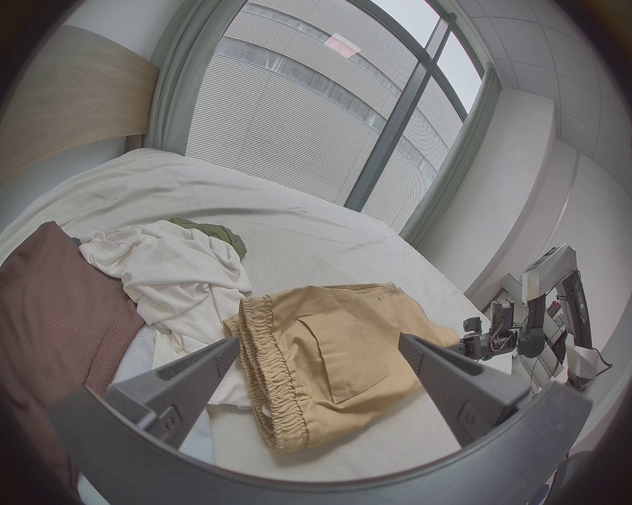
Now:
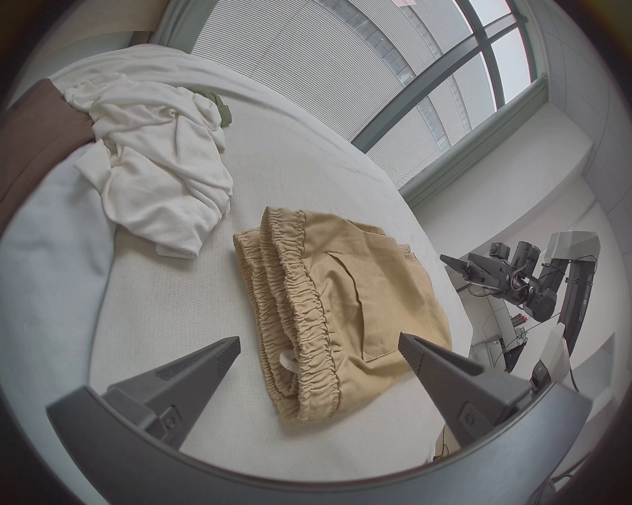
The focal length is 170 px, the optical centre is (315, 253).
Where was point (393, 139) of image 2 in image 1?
[383, 187]
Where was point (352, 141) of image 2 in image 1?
[345, 202]
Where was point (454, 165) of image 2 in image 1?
[445, 189]
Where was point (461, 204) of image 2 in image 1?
[464, 222]
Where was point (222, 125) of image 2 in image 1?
[241, 255]
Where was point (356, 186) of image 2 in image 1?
[365, 262]
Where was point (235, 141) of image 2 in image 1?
[256, 270]
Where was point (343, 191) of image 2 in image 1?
[355, 277]
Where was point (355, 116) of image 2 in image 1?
[344, 177]
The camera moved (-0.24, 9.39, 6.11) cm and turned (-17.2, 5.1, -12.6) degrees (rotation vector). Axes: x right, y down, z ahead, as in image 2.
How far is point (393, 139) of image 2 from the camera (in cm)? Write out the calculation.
Match in image 1: (383, 187)
Lens distortion: too large to triangulate
Depth by eye ≈ 114.8 cm
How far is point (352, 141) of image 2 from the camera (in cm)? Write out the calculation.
Match in image 1: (345, 202)
Lens distortion: too large to triangulate
Depth by eye ≈ 124.1 cm
